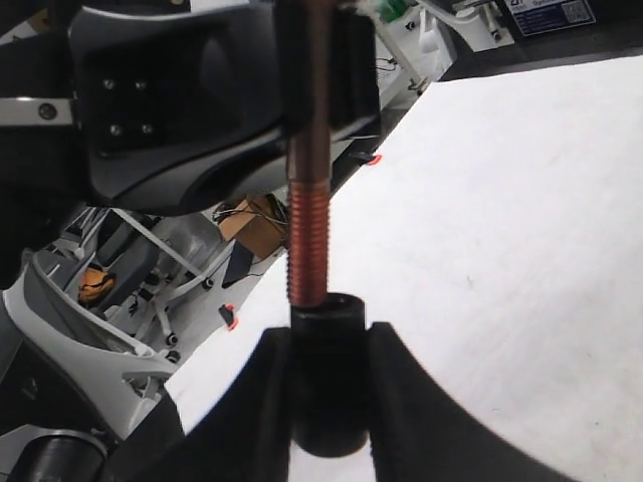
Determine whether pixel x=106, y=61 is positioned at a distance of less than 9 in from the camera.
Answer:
Yes
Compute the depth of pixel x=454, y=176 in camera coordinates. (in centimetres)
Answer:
55.1 cm
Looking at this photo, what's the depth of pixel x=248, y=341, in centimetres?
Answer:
61.2 cm
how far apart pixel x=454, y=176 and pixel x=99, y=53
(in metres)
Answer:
0.469 m
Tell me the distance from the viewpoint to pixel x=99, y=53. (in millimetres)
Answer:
129 mm
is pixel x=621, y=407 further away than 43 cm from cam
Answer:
No
